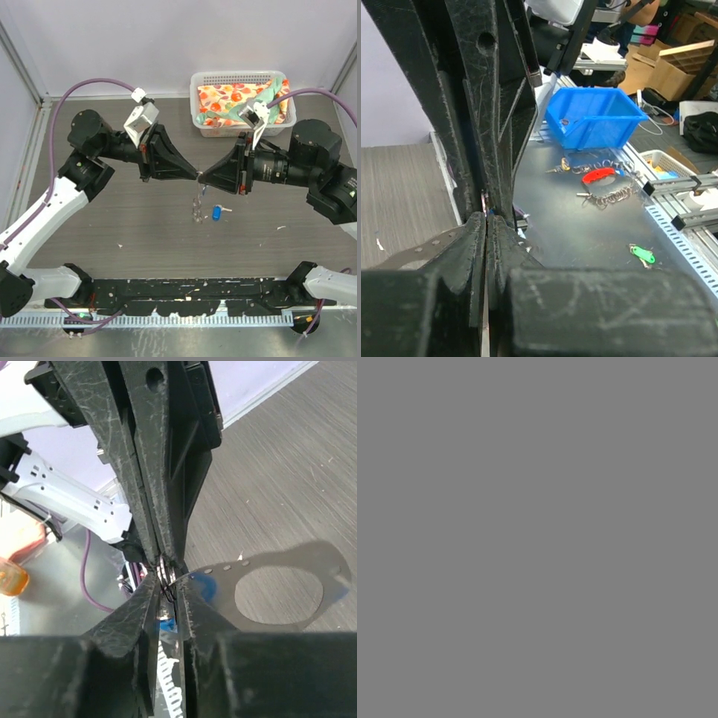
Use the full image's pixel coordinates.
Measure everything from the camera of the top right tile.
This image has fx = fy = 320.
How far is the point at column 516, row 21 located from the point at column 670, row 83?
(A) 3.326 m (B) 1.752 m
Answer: (A) 3.326 m
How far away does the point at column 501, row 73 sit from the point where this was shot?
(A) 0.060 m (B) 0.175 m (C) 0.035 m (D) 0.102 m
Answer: (B) 0.175 m
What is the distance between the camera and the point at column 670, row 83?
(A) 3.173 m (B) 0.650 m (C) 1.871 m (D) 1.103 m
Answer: (A) 3.173 m
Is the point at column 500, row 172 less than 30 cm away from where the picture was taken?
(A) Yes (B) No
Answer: (A) Yes
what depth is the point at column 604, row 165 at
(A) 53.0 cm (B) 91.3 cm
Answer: (B) 91.3 cm
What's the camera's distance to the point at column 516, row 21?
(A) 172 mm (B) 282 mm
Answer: (A) 172 mm
